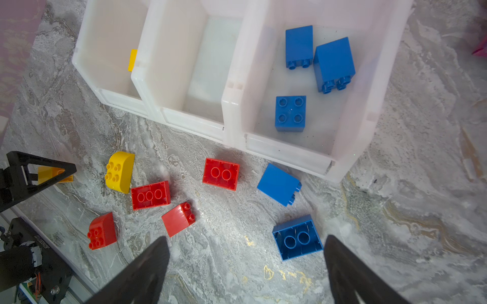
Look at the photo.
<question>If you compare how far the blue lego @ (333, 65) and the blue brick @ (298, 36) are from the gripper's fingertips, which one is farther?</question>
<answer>the blue brick</answer>
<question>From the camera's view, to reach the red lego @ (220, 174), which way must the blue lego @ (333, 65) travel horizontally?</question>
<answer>left</answer>
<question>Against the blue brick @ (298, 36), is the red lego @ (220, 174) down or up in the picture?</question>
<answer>down</answer>
